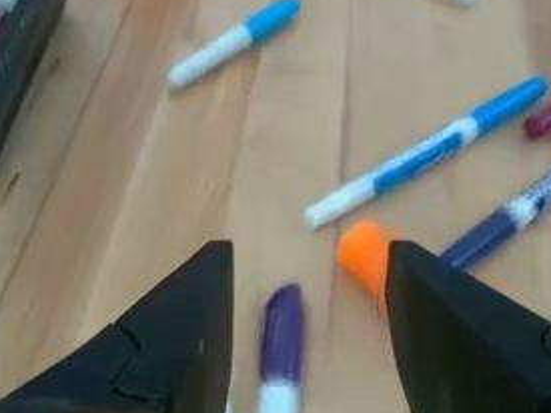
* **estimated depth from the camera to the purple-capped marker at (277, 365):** 21.2 centimeters
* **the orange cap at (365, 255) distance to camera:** 23.3 centimeters
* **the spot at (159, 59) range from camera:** 32.3 centimeters
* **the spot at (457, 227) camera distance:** 25.8 centimeters
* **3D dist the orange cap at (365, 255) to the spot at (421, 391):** 14.1 centimeters
